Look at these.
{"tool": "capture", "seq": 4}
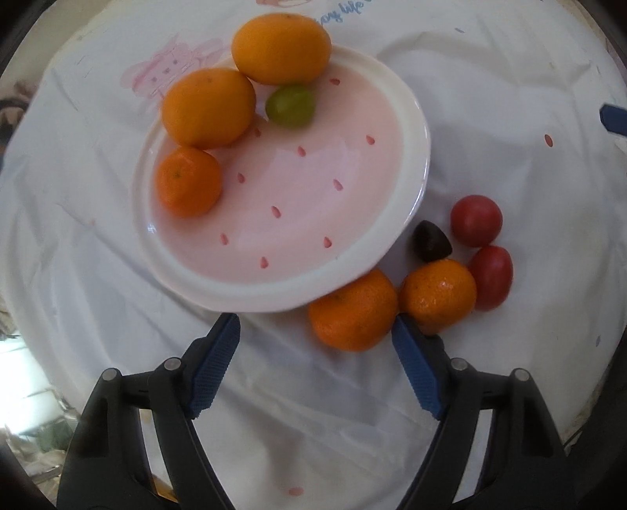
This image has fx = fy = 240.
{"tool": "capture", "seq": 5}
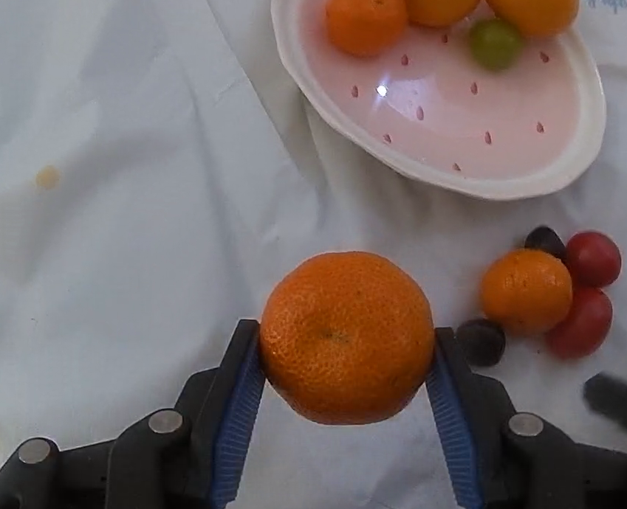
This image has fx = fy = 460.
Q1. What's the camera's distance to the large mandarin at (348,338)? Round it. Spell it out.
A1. ten centimetres

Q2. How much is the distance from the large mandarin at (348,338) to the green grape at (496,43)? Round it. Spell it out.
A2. twenty-one centimetres

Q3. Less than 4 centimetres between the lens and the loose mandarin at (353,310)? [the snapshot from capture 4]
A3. nope

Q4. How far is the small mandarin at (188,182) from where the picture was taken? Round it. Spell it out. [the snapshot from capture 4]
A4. twelve centimetres

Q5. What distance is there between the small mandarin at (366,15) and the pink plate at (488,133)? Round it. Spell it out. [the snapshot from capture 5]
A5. nine centimetres

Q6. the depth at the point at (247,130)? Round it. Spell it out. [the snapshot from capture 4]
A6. fifteen centimetres

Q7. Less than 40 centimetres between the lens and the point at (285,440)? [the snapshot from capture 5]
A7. yep

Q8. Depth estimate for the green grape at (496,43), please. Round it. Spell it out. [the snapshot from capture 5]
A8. twenty-two centimetres

